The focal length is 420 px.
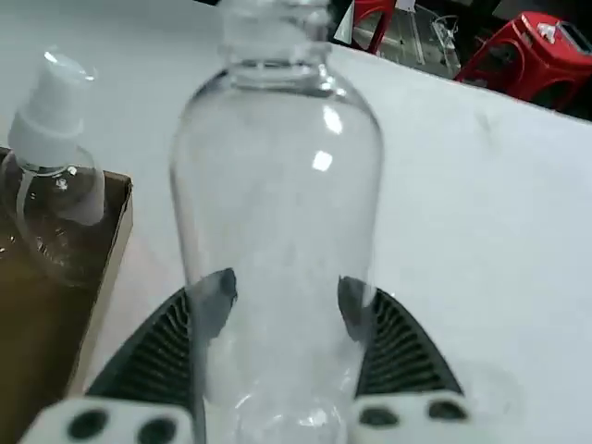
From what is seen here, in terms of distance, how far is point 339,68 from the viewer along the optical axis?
39.2 cm

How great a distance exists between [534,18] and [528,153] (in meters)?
1.21

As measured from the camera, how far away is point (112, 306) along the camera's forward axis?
0.25 m

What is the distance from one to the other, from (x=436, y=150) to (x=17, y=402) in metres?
0.35

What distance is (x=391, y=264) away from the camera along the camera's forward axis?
0.31 m

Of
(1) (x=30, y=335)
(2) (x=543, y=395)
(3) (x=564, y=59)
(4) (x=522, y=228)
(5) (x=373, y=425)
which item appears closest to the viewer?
(5) (x=373, y=425)

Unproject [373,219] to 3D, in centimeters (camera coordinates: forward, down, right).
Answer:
(32.3, -0.2, 5.2)

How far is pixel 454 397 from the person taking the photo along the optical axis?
78mm

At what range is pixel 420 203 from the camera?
34.4 centimetres

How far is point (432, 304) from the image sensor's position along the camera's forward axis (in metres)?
0.30

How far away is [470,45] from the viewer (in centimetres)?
179.2

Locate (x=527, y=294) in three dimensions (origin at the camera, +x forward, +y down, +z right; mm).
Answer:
(329, 57, 174)

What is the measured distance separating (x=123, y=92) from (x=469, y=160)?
29.9 centimetres

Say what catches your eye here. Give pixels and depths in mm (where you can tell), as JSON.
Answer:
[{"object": "capped bottle", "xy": [51, 139], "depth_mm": 159}, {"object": "box", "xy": [103, 268]}]

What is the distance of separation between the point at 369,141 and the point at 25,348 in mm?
272

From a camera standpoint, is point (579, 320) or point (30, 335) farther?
point (579, 320)

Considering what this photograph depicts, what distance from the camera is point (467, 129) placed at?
40.4 cm

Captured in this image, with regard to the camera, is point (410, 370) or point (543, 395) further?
point (543, 395)
